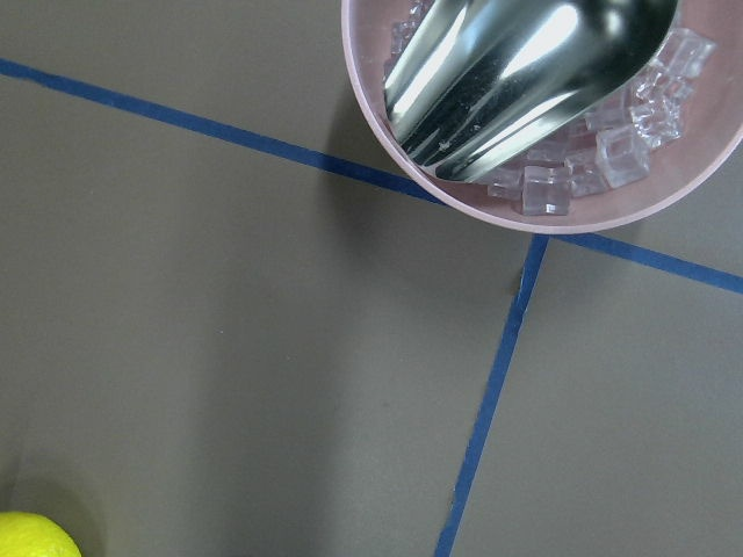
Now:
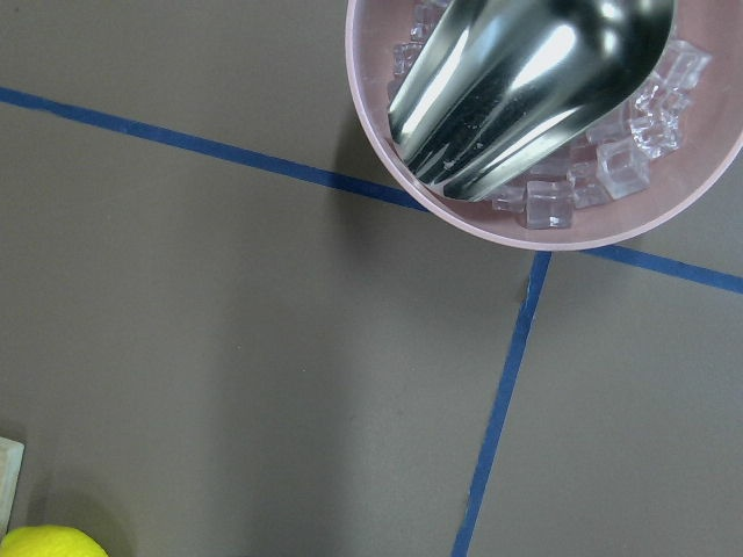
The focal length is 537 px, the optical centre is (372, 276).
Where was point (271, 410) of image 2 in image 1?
[252, 398]
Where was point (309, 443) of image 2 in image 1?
[291, 434]
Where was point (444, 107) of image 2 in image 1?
[441, 85]
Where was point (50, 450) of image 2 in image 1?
[20, 434]
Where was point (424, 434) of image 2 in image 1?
[410, 427]
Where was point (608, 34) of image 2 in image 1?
[612, 15]
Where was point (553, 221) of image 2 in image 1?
[549, 207]
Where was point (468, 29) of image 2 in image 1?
[466, 7]
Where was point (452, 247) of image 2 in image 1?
[445, 236]
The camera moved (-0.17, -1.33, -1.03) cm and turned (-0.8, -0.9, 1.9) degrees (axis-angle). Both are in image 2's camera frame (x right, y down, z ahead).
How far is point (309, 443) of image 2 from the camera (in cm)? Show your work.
In image 1: (291, 434)
Lens distortion: small
Without the rotation = (291, 434) rotated by (0.8, 0.9, -1.9) degrees = (305, 428)
Disparity in y = 428 - 443 = -15 px
Pixels from centre = 428 - 276 = 152 px
Depth = (focal length × move down - pixels from centre × move ahead) / disparity = (537 × (-1.33) - 152 × (-1.03)) / (-15) = (-714.21 - (-156.56)) / (-15) = -557.65 / (-15) = 37.2 cm
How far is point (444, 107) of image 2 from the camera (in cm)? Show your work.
In image 1: (441, 85)
Lens distortion: small
Without the rotation = (441, 85) rotated by (0.8, 0.9, -1.9) degrees = (443, 74)
Disparity in y = 74 - 107 = -33 px
Pixels from centre = 74 - 276 = -202 px
Depth = (focal length × move down - pixels from centre × move ahead) / disparity = (537 × (-1.33) - (-202) × (-1.03)) / (-33) = (-714.21 - 208.06) / (-33) = -922.27 / (-33) = 27.9 cm
